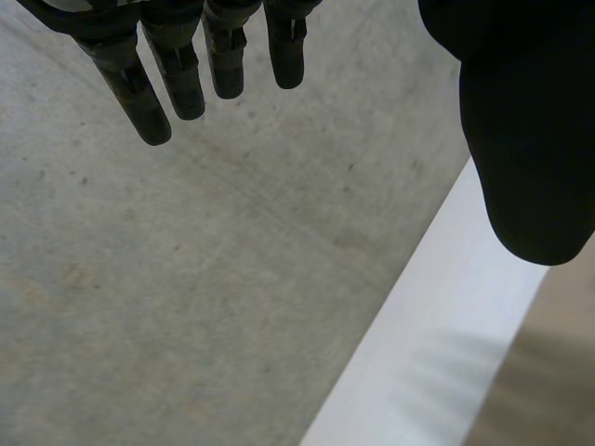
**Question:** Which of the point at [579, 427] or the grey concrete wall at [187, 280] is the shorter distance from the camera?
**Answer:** Of the grey concrete wall at [187, 280] and the point at [579, 427], the one nearer the lens is the point at [579, 427].

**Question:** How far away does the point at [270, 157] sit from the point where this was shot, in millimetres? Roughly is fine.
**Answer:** Looking through the camera, the point at [270, 157] is about 598 mm away.

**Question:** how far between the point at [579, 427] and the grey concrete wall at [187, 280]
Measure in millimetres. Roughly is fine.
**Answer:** The direct distance between the point at [579, 427] and the grey concrete wall at [187, 280] works out to 474 mm.

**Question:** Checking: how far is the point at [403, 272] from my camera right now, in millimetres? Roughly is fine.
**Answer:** In this image, the depth of the point at [403, 272] is roughly 590 mm.

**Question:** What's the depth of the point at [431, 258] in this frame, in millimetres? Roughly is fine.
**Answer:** From the lens, the point at [431, 258] is about 521 mm away.

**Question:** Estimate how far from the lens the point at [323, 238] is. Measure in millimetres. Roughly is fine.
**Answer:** The image puts the point at [323, 238] at a depth of 591 mm.

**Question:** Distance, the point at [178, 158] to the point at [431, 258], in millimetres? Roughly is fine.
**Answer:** The distance of the point at [178, 158] from the point at [431, 258] is about 414 mm.

